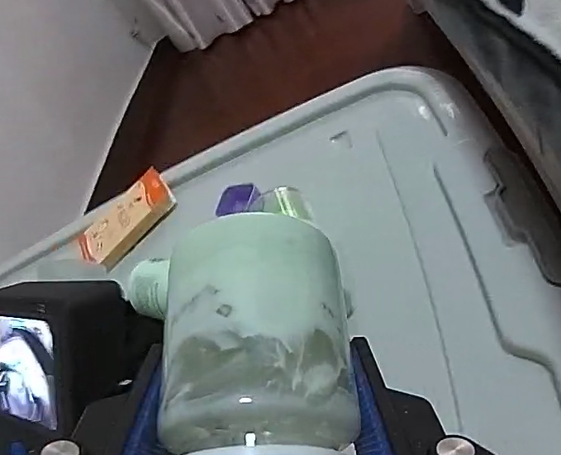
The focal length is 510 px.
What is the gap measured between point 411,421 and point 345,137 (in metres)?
0.351

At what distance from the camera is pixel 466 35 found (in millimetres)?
306

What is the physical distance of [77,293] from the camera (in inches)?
7.03

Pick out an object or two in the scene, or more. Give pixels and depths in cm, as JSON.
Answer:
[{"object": "pale green jar", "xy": [256, 322], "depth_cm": 9.3}]

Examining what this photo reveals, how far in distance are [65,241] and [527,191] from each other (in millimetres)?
483

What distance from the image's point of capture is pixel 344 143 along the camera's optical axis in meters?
0.414

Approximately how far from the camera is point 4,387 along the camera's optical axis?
0.184 m

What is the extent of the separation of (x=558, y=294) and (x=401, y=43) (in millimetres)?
1169

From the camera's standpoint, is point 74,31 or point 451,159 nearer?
point 451,159

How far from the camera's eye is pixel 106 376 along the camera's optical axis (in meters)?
0.180

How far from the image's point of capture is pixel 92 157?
53.92 inches

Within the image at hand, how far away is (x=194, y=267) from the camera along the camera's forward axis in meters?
0.104

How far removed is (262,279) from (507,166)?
0.256 meters

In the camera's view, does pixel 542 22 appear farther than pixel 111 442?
Yes

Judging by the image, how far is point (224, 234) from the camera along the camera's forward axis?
105 millimetres

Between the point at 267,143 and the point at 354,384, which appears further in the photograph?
the point at 267,143

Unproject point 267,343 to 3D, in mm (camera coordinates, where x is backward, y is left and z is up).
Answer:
(-91, 2, -21)

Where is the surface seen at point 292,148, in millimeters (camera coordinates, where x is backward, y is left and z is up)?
(-445, -11, 70)
